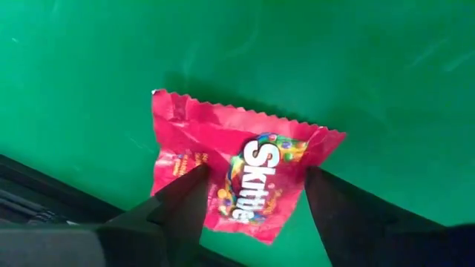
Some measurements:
1. What would it take, sideways and vertically, for the arm to point at the packet near (x=257, y=148)?
0 centimeters to the left and 2 centimeters up
2. What depth would a depth sensor at the camera report for the packet near (x=257, y=148)?
about 9 centimeters
